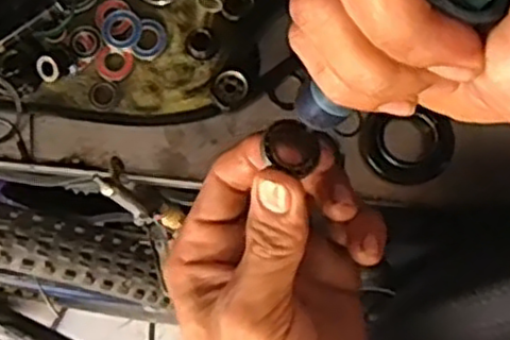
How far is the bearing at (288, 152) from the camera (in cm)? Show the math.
Opposite edges: (262, 147), (321, 147)
True span ≈ 2.3 cm
Span in the image = 321 − 262 = 59 px
Focal length ≈ 730 px
Depth = focal length × true span ÷ span in the image = 730 × 2.3 ÷ 59 = 28.5 cm
